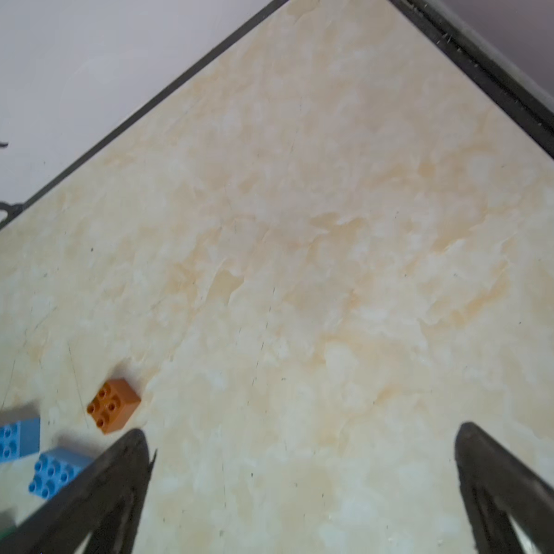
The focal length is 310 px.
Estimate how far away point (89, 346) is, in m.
0.326
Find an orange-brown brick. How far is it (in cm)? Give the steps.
Position in the image: (112, 406)
Endpoints: (97, 393), (129, 417)
Apparent size = √((129 − 97)² + (417 − 393)²) = 40 px
Physical size ≈ 3.5 cm
Distance = focal length × physical size / apparent size = 310 × 3.5 / 40 = 27.1 cm
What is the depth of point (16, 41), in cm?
31.1
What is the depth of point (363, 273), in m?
0.270
